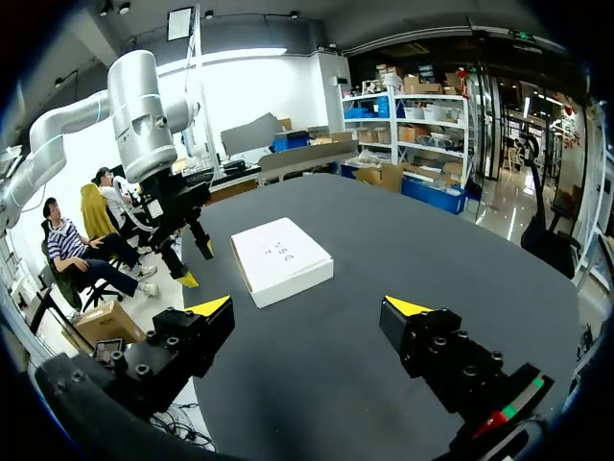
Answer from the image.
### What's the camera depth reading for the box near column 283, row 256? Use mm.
Roughly 336mm

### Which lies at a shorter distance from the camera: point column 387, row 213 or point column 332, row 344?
Point column 332, row 344

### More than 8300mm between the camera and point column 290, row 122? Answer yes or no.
No

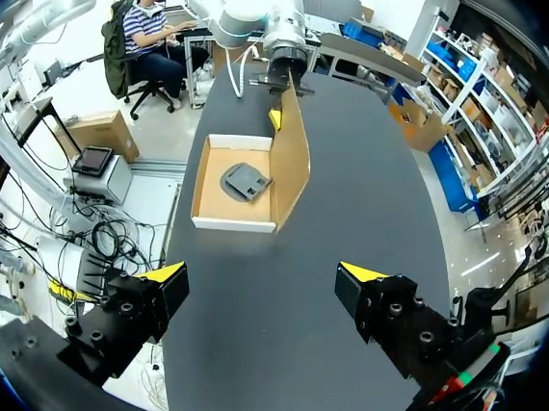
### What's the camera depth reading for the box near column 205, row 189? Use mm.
Roughly 385mm

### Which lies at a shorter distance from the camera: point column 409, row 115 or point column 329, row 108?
Point column 329, row 108

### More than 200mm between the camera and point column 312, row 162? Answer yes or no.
Yes

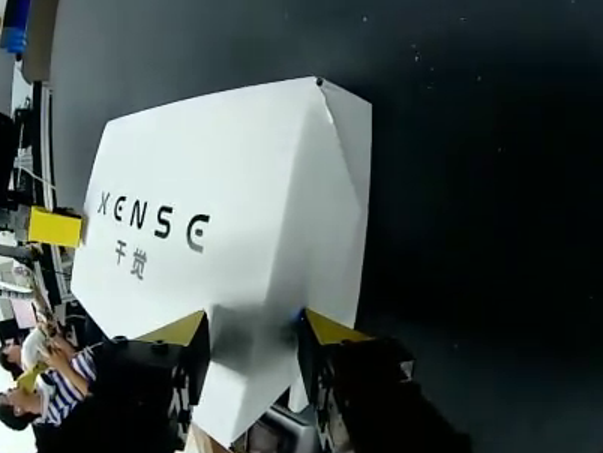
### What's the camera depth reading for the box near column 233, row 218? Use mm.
Roughly 110mm

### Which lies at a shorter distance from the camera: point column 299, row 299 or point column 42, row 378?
Point column 299, row 299

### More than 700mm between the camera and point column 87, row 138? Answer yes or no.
No

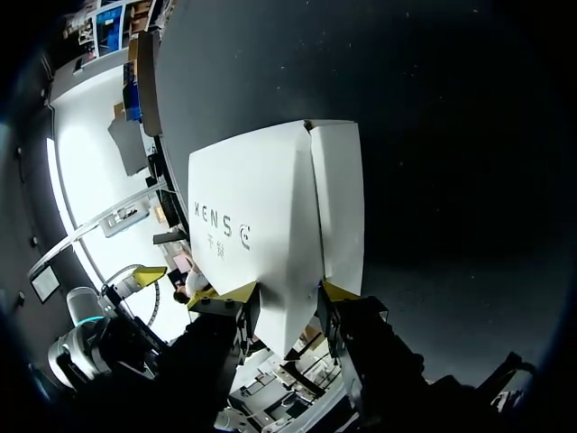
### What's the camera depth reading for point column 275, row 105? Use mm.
Roughly 126mm

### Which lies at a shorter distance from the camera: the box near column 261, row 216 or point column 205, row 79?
The box near column 261, row 216

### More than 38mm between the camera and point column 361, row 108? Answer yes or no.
Yes

